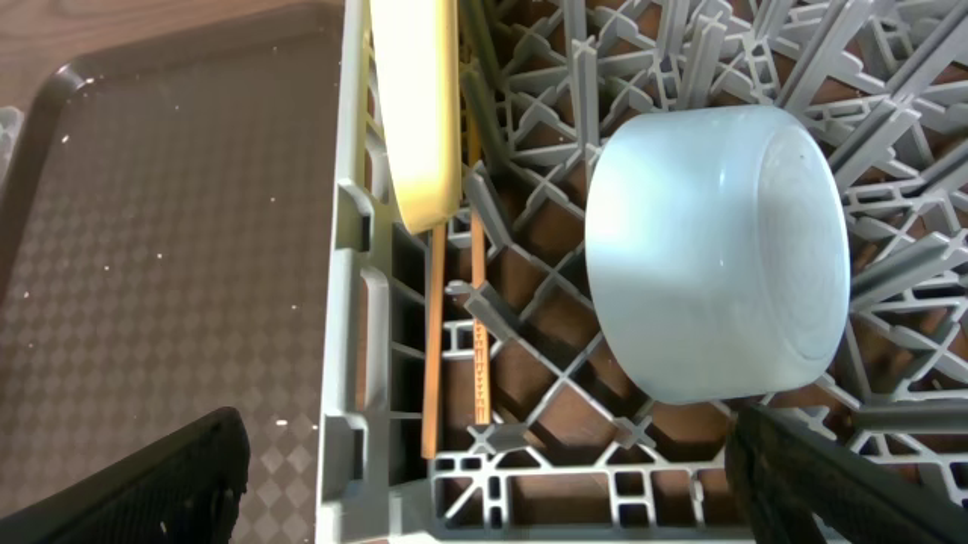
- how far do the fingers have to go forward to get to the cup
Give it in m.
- 0.059 metres
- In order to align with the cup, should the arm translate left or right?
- Right
